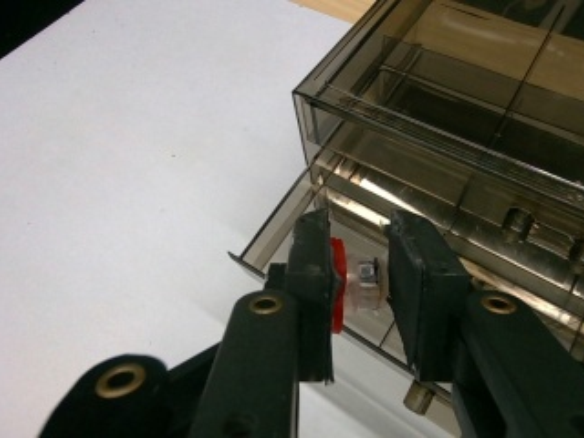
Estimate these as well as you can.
> ok so pixel 176,309 and pixel 258,243, which one is further away from the camera in this shot
Reply in plain English.
Pixel 176,309 is the farther one.
> What distance separates pixel 225,55 from the camera? Reply in plain English.
I'd estimate 346 mm.
> Along the viewing direction, how far away is pixel 157,101? Reply in plain English.
Pixel 157,101 sits about 330 mm away.
